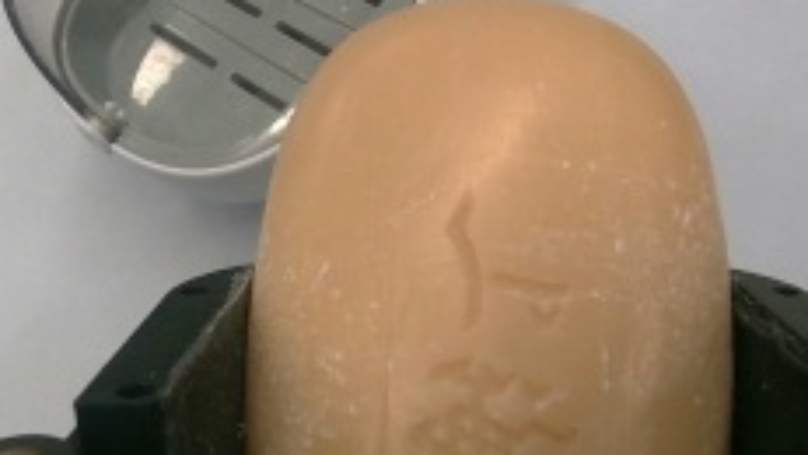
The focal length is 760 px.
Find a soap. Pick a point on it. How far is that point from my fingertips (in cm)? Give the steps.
Where the fingertips would meet: pixel (467, 307), depth ≈ 10.8 cm
Soap: pixel (491, 313), depth ≈ 7.7 cm
Ahead = object depth − fingertip depth = 7.7 − 10.8 = -3.1 cm
Right of the fingertips ≈ 0.1 cm
Down from the fingertips ≈ 0.2 cm
Straight-line distance = √(ahead² + right² + down²) = √((-3.1)² + 0.1² + 0.2²) = 3.1 cm
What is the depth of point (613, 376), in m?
0.079
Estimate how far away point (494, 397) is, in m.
0.076
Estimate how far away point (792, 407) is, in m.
0.084
